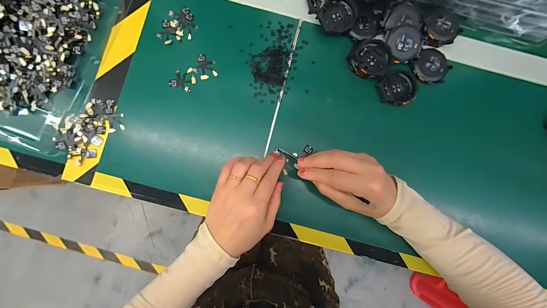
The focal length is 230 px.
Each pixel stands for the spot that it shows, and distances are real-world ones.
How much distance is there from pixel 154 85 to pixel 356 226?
0.337 meters

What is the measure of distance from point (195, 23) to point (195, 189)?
0.234 meters

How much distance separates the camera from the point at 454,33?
33.2 cm

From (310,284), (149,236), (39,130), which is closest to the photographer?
(39,130)

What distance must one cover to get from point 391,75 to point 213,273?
1.149 feet

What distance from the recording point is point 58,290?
1015 mm

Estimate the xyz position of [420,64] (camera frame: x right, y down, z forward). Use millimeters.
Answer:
(208, -127, 331)

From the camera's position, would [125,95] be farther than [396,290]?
No

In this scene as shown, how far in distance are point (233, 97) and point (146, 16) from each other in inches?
6.68

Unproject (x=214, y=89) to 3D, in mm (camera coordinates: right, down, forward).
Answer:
(-82, -90, 325)

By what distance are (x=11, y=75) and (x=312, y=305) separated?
561mm

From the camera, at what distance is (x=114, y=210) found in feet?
3.441

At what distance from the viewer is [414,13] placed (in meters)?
0.325

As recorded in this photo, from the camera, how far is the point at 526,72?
39.8 cm

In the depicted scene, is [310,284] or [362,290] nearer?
[310,284]

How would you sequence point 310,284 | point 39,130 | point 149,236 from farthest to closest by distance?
point 149,236, point 310,284, point 39,130

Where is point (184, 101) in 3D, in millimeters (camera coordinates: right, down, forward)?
(-123, -72, 322)

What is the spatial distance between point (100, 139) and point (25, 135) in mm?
84

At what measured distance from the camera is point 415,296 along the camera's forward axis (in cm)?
108.2

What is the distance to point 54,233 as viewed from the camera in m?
1.029

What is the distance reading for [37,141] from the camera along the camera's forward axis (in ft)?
0.967

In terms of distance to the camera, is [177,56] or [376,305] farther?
[376,305]

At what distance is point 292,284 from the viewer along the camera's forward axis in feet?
1.414
